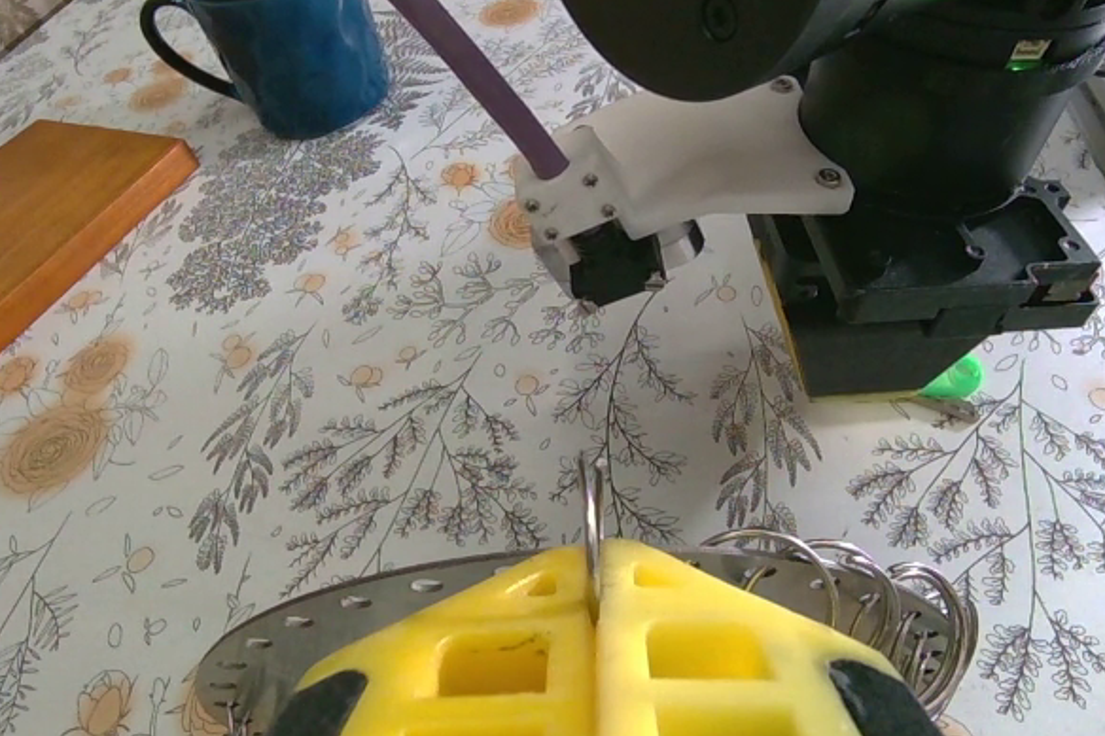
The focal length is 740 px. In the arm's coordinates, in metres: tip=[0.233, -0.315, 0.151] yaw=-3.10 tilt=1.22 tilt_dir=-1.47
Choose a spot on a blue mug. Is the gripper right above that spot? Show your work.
Blue mug: at (280, 8)
Where the gripper would land: below the image
Offset right in the image: about -0.159 m
Offset up in the image: about 0.318 m
Image right, in the arm's axes = (cos(yaw), sin(yaw)) = (cos(-3.10), sin(-3.10)) = (-0.999, -0.042)
Image up, in the arm's axes = (-sin(yaw), cos(yaw)) = (0.042, -0.999)
Move = offset right * image right + offset up * image up = -0.159 * (-0.999, -0.042) + 0.318 * (0.042, -0.999) = (0.172, -0.311) m
New position = tip + move = (0.233, -0.315) + (0.172, -0.311) = (0.405, -0.626) m
Length of the move = sqrt(0.172^2 + (-0.311)^2) = 0.355 m
Lined up (within 0.02 m)? 0.355 >= 0.02, so no
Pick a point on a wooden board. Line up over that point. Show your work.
Wooden board: at (61, 190)
Where the gripper would land: below the image
Offset right in the image: about -0.300 m
Offset up in the image: about 0.278 m
Image right, in the arm's axes = (cos(yaw), sin(yaw)) = (cos(-3.10), sin(-3.10)) = (-0.999, -0.042)
Image up, in the arm's axes = (-sin(yaw), cos(yaw)) = (0.042, -0.999)
Move = offset right * image right + offset up * image up = -0.300 * (-0.999, -0.042) + 0.278 * (0.042, -0.999) = (0.311, -0.265) m
New position = tip + move = (0.233, -0.315) + (0.311, -0.265) = (0.544, -0.580) m
Length of the move = sqrt(0.311^2 + (-0.265)^2) = 0.409 m
Lined up before moving (within 0.02 m)? 0.409 >= 0.02, so no
